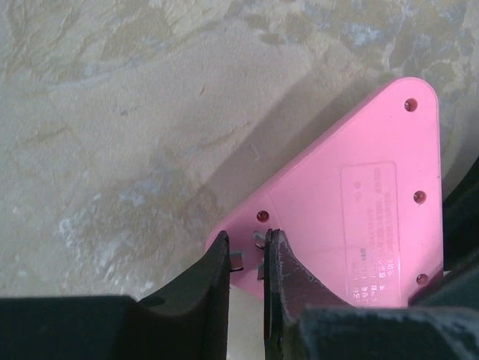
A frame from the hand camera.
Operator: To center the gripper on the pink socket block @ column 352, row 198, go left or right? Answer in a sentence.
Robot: With the gripper as reference, the pink socket block @ column 352, row 198 sits to the right.
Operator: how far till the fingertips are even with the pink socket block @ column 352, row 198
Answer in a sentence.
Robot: Projected onto the approach axis, the distance from the fingertips to the pink socket block @ column 352, row 198 comes to 1.7 cm.
